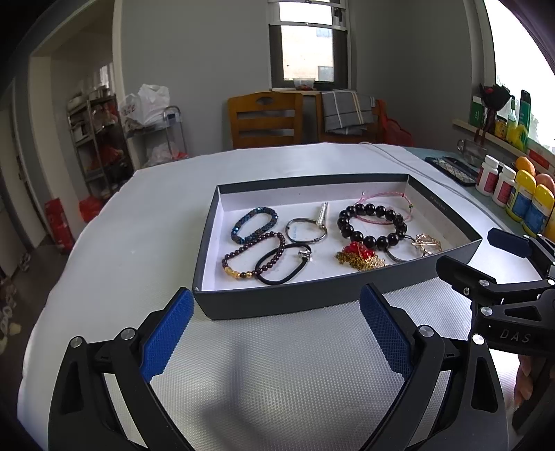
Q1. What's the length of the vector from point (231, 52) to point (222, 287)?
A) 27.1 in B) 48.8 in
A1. B)

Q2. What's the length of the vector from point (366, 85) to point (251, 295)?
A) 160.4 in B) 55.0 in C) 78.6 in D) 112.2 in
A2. B)

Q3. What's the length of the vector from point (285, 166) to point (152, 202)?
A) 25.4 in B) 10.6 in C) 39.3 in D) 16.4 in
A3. B)

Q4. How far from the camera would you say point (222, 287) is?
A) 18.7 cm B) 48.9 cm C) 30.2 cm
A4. A)

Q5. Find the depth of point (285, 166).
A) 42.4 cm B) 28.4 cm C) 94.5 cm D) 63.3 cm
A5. A)

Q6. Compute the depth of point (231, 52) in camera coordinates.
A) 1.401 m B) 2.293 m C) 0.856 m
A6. C)

